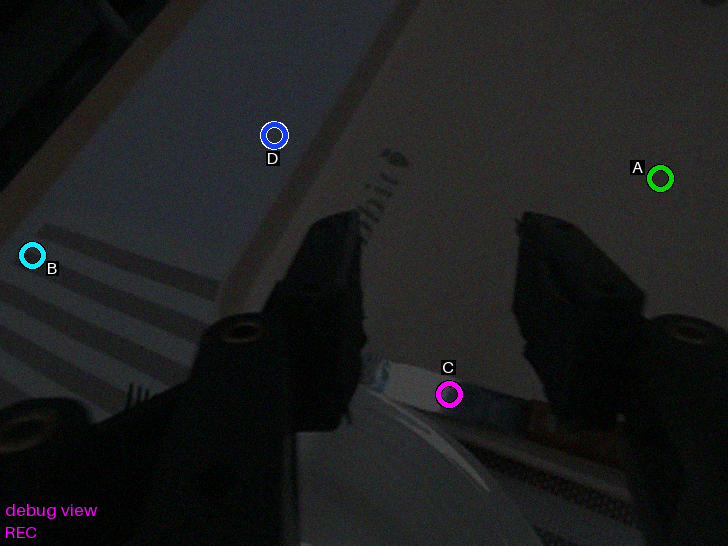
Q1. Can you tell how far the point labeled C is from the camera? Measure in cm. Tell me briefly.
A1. Maybe 18.1 cm.

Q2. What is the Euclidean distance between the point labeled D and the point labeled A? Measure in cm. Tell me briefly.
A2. Estimated: 22.0 cm.

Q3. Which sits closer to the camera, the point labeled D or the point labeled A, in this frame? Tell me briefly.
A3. The point labeled A.

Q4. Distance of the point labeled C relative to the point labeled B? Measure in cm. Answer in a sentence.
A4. It's about 29.7 cm.

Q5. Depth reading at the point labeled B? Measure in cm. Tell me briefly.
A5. Approximately 33.9 cm.

